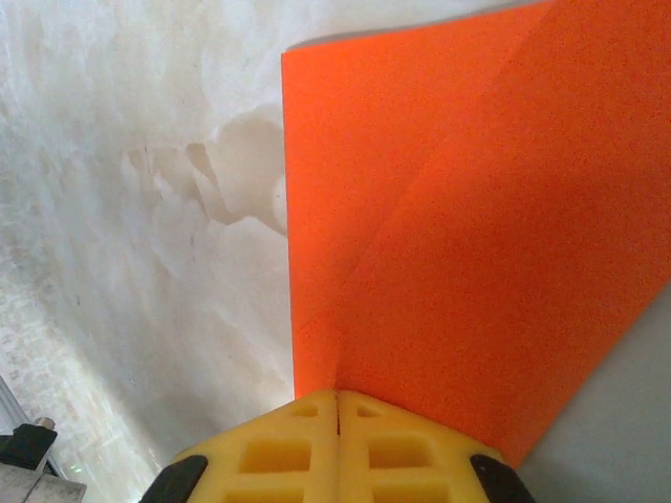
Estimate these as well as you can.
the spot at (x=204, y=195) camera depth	11.1 cm
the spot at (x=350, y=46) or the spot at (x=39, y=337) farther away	the spot at (x=39, y=337)
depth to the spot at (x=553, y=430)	6.3 cm
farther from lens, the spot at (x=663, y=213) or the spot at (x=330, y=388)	the spot at (x=330, y=388)
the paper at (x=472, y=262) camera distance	6.5 cm
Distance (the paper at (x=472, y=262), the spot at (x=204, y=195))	7.5 cm
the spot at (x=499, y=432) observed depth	6.8 cm
